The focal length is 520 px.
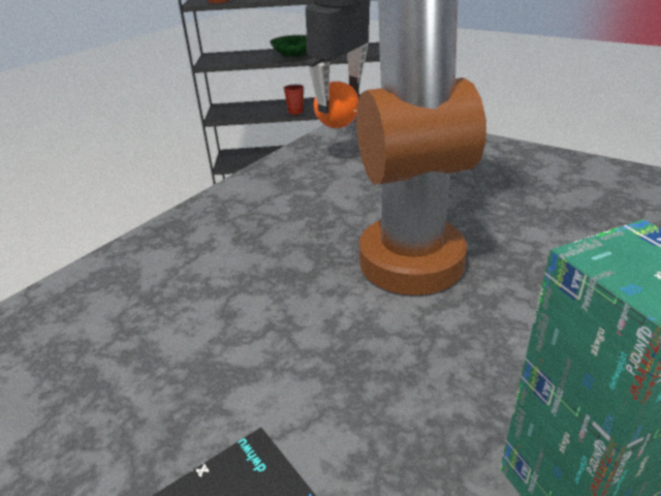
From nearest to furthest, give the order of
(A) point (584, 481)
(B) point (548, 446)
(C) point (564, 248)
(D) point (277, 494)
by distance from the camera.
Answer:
(C) point (564, 248), (A) point (584, 481), (B) point (548, 446), (D) point (277, 494)

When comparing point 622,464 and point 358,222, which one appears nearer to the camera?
point 622,464

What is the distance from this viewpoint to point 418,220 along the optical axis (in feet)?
1.735

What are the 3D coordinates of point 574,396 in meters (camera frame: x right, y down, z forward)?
(0.135, 0.082, 0.288)

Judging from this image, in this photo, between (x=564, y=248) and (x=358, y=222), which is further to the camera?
(x=358, y=222)

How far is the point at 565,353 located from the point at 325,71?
1.782 ft

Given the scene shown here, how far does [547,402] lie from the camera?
312mm

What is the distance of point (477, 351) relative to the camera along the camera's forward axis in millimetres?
485

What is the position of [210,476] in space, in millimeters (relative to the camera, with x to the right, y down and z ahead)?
(-88, 167, 382)

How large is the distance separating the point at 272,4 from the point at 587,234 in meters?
1.310

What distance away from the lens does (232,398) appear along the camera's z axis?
453 millimetres

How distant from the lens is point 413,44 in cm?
44.4

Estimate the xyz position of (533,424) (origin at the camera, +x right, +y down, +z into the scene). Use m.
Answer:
(0.129, 0.112, 0.332)

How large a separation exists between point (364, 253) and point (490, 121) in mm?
2384

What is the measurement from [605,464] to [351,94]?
0.612 meters

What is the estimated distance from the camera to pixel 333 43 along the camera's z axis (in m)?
0.690

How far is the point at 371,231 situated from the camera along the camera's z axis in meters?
0.599

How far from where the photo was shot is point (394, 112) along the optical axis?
462mm

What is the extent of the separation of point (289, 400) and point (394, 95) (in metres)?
0.284

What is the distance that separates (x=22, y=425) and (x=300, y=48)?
1.511 m

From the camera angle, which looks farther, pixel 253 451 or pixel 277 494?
pixel 253 451

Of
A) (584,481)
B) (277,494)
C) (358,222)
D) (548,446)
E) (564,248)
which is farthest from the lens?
(358,222)

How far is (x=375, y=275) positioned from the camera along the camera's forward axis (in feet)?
1.840
